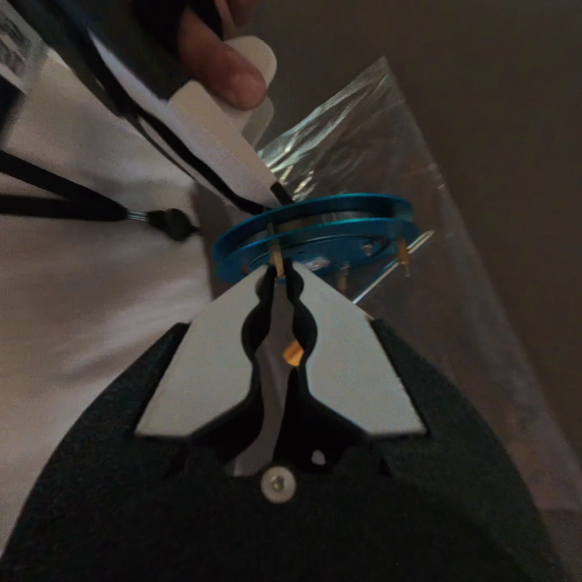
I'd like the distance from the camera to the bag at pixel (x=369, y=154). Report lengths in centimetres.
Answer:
23.3 centimetres
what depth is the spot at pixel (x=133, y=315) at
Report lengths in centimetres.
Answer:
24.3 centimetres
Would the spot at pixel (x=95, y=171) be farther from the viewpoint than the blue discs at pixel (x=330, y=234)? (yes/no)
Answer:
Yes
